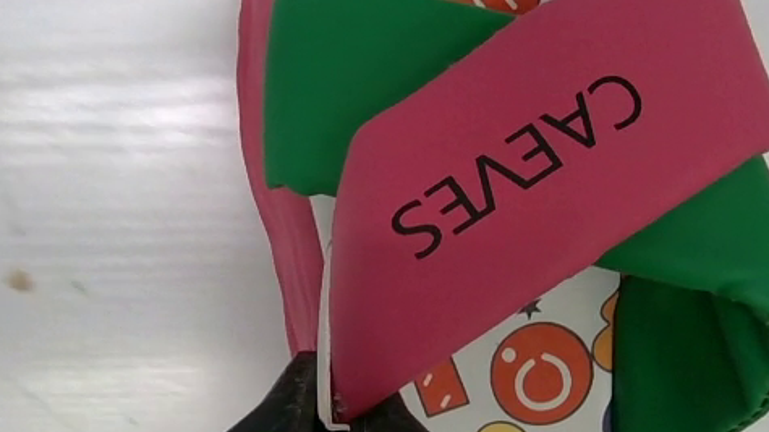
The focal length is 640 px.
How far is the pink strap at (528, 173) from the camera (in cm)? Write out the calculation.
True size: about 4.2 cm
Edges: (458, 64), (588, 265)
Apparent size = sqrt((588 - 458)^2 + (265 - 64)^2) = 239 px
Distance from the camera = focal length * true size / apparent size = 640 * 4.2 / 239 = 11.2 cm
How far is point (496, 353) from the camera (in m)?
0.16
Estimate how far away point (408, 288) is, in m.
0.10
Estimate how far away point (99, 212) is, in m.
0.18
